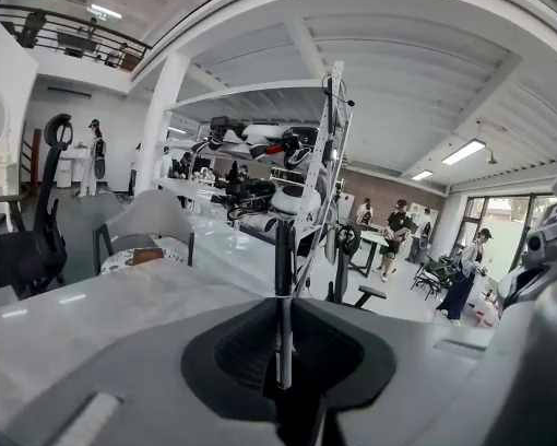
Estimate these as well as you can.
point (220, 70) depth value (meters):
2.09
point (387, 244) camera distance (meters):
2.81
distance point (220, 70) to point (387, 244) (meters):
4.36
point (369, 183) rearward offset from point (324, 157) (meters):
4.03
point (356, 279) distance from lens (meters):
2.79
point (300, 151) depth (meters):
0.81
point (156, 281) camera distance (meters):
0.32
